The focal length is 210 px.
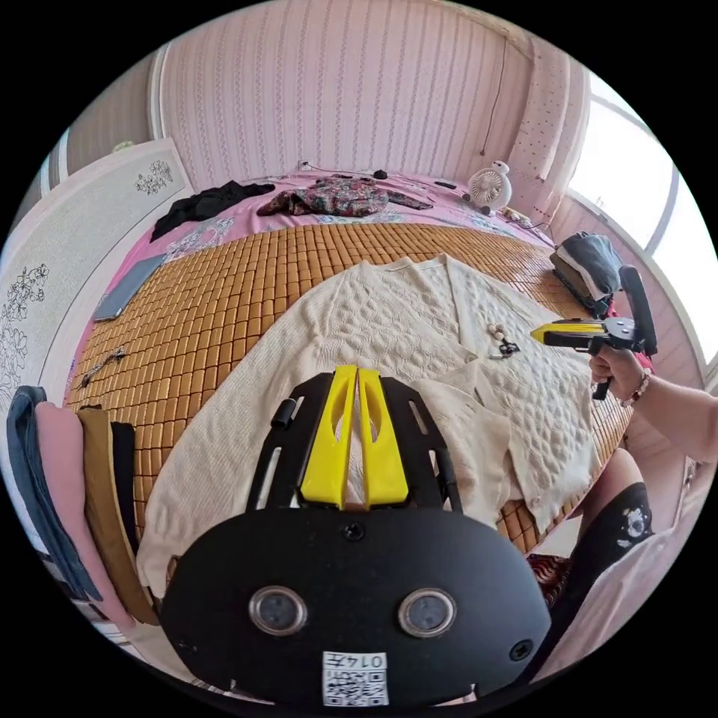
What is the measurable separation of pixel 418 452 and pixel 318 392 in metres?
0.053

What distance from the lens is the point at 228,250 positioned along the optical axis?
1.370 ft

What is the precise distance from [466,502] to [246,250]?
0.605 meters

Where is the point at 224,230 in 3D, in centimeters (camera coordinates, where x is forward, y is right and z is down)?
(48.1, -41.2, -40.9)

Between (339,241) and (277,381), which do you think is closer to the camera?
(277,381)

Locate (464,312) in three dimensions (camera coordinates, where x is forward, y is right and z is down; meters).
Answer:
(0.334, 0.181, -0.093)

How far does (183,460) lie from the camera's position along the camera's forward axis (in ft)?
0.585

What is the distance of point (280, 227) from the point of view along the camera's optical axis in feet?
1.557

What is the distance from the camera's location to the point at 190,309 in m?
0.305

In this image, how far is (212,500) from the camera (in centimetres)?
16.2

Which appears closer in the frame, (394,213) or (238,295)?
(238,295)

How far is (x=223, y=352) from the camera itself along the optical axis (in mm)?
262

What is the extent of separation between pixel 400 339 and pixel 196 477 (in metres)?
0.310

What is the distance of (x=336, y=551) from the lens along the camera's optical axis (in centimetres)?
4.1

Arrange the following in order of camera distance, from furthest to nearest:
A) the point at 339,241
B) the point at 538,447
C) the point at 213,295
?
the point at 339,241 > the point at 213,295 > the point at 538,447

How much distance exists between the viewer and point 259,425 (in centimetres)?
21.0

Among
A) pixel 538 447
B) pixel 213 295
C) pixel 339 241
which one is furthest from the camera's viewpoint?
pixel 339 241

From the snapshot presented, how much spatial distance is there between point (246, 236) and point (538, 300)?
0.772 meters

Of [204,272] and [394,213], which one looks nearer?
[204,272]

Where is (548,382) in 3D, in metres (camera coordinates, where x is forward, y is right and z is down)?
(0.267, 0.311, 0.027)

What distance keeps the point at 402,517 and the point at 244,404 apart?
0.743ft

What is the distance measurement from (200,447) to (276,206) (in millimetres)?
662

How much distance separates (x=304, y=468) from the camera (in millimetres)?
67
